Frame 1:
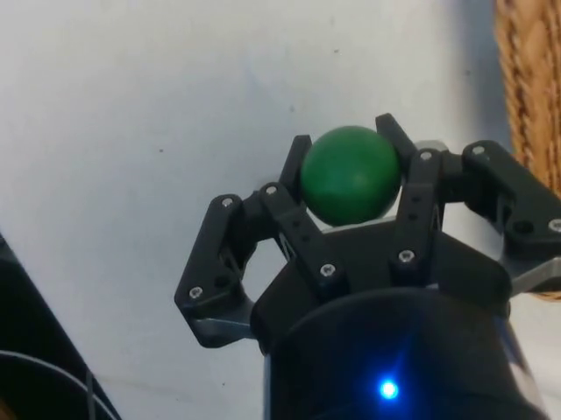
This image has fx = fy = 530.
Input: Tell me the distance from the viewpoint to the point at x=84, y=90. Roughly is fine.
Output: 408 mm
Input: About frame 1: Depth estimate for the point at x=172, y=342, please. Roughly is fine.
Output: 593 mm
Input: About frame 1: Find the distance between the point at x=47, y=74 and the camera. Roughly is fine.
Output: 403 mm
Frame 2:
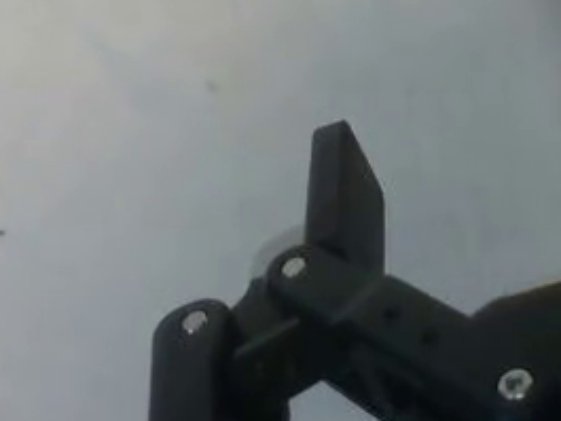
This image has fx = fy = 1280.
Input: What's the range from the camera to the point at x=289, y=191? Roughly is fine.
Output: 458 mm
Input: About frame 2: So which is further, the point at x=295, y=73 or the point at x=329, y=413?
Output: the point at x=329, y=413
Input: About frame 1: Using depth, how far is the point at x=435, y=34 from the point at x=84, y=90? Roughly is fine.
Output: 259 mm
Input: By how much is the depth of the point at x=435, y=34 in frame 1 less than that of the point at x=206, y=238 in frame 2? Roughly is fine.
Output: 119 mm
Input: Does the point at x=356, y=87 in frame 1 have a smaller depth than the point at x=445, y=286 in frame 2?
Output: yes
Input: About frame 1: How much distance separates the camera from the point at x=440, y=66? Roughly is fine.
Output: 373 mm
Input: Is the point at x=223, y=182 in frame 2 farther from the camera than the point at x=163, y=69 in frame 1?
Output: yes
